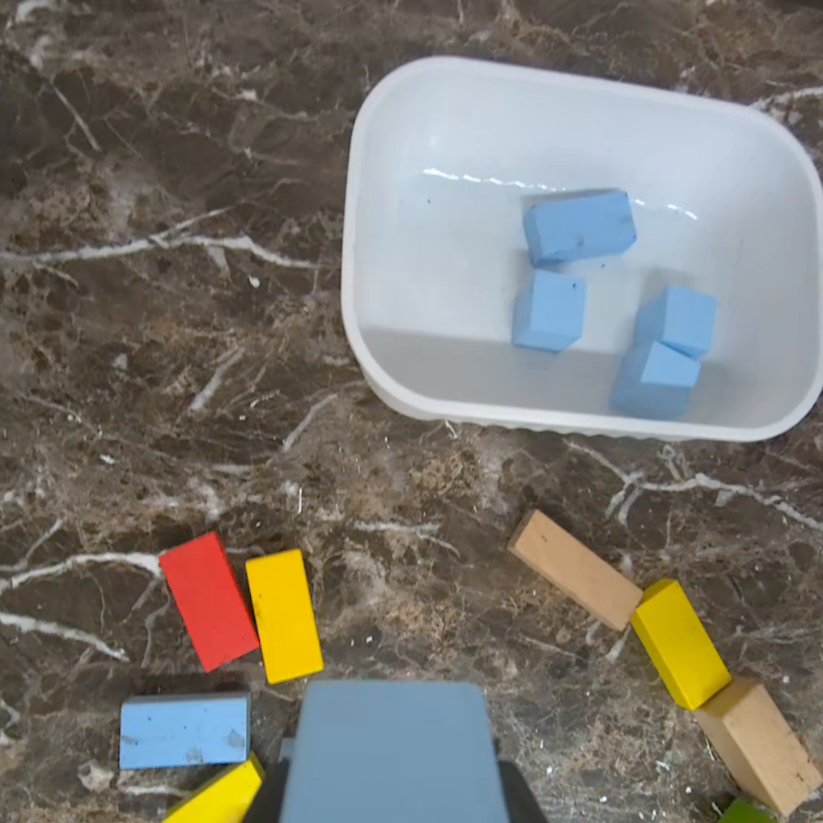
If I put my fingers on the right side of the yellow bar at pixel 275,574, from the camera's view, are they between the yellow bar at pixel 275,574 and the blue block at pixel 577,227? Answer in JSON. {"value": "yes"}
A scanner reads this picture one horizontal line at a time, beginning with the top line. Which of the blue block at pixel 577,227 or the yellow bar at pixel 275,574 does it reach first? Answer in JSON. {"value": "the blue block"}
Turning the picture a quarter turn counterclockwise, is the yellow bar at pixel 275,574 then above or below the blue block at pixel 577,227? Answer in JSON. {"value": "below"}
